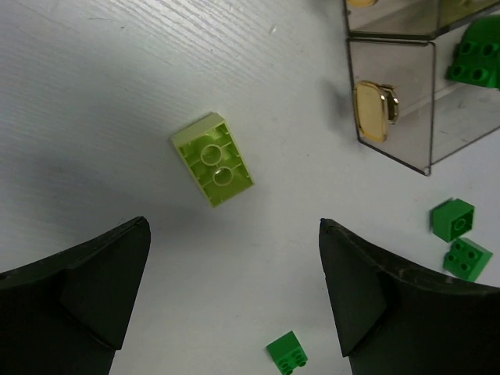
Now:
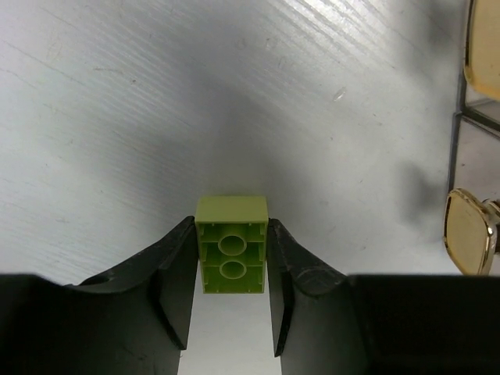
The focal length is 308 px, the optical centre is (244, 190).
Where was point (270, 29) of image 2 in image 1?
out of view
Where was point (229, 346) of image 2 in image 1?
[219, 278]
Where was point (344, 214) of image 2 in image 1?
[290, 127]
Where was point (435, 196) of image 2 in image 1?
[346, 104]
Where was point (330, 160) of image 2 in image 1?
[273, 83]
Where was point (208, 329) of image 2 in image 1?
[199, 263]
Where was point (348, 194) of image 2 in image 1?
[289, 109]
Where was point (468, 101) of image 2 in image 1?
[351, 26]
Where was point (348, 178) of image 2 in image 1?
[287, 96]
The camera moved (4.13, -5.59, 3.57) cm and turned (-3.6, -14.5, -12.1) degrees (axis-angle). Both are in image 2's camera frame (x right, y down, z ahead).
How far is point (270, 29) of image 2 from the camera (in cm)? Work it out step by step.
In image 1: out of view, so can't triangulate
Depth by eye ≈ 11.4 cm
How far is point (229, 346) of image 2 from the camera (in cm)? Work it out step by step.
In image 1: (219, 278)
Lens distortion: small
Without the rotation = (219, 278) rotated by (3.6, 14.5, 12.1) degrees = (281, 259)
Disparity in y = 259 − 346 = -87 px
Pixels from centre = 259 − 190 = 69 px
Depth = (focal length × move down − pixels from centre × move ahead) / disparity = (308 × (-5.59) − 69 × 3.57) / (-87) = (-1721.72 − 246.33) / (-87) = -1968.05 / (-87) = 22.6 cm
